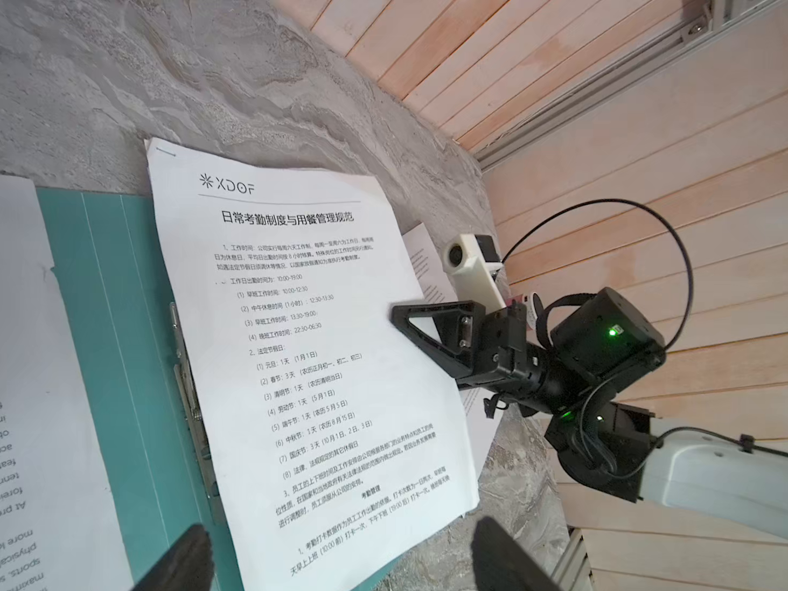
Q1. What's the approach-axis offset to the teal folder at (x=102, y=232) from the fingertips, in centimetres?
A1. 16.1 centimetres

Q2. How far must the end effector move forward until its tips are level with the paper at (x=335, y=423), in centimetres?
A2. 15.8 centimetres

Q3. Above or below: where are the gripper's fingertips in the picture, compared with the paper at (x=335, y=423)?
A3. Below

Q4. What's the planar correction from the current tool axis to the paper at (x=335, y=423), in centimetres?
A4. Left by 0.1 centimetres / down by 9.4 centimetres

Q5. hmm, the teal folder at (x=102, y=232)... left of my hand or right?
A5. Left

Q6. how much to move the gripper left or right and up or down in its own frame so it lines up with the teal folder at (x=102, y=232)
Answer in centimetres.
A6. Left by 14.1 centimetres / up by 4.1 centimetres

